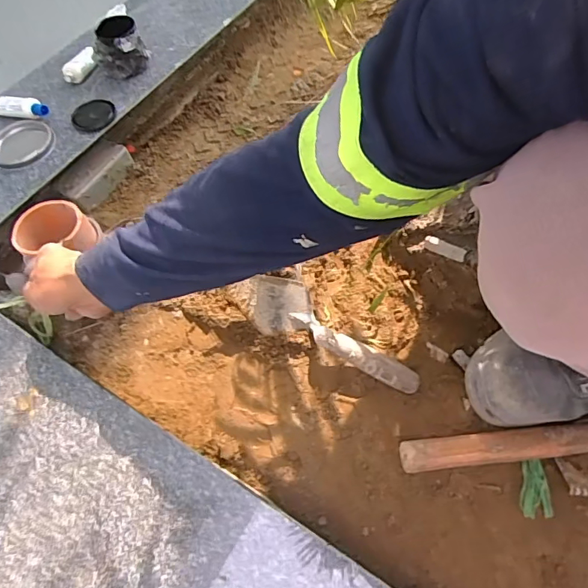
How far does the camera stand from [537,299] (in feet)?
0.588

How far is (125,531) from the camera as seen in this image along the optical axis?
1.333 ft

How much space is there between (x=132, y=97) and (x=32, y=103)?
14.2 centimetres

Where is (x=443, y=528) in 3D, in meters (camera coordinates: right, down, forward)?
(0.153, 0.239, 0.463)

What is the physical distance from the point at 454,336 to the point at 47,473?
0.461 meters

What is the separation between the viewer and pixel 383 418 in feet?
1.700

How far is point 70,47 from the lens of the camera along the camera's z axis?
77.7cm

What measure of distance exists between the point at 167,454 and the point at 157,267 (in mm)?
184

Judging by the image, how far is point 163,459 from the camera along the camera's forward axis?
431 millimetres

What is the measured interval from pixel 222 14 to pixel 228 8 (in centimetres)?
2.1

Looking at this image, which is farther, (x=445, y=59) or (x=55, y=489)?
(x=55, y=489)

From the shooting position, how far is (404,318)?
569 millimetres

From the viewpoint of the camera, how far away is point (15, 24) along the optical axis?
2.373 ft

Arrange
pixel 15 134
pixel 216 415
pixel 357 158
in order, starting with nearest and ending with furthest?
1. pixel 357 158
2. pixel 216 415
3. pixel 15 134

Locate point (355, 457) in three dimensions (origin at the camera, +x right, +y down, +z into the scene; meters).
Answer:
(0.069, 0.182, 0.506)

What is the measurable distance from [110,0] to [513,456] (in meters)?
0.975

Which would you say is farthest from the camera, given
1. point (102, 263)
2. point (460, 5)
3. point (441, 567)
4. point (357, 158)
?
point (441, 567)

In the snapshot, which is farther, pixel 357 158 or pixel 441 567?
pixel 441 567

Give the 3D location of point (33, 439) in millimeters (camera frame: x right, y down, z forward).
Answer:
(-254, 142, 454)

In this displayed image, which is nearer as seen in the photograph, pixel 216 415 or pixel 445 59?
pixel 445 59

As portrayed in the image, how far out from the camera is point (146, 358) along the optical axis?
23.11 inches

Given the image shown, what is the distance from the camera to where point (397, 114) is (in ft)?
0.654

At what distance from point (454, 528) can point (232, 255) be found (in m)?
0.362
